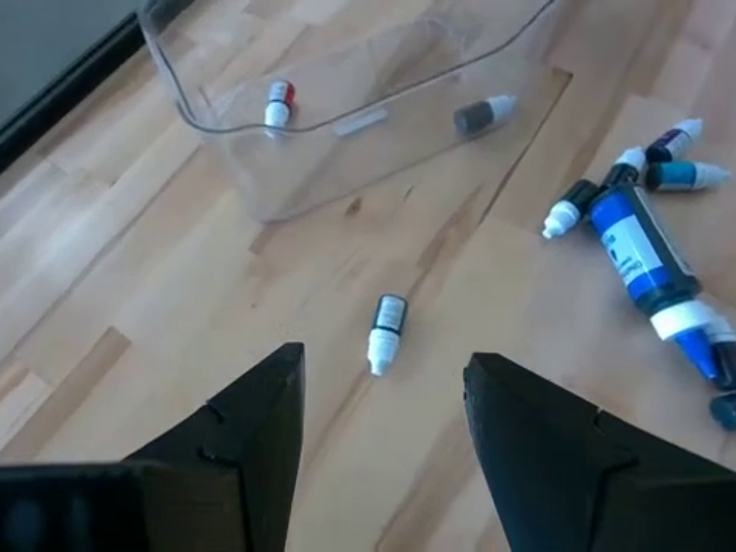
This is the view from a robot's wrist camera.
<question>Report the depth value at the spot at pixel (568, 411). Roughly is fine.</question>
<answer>around 8 centimeters</answer>
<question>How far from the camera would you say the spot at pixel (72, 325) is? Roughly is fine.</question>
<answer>around 33 centimeters</answer>
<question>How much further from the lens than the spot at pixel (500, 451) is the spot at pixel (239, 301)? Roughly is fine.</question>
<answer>around 24 centimeters</answer>
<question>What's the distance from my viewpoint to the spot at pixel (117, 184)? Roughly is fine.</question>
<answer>around 38 centimeters</answer>
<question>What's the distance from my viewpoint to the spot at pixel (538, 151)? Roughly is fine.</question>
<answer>around 37 centimeters</answer>
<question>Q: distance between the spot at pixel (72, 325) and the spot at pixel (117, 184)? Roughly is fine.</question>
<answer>around 12 centimeters</answer>
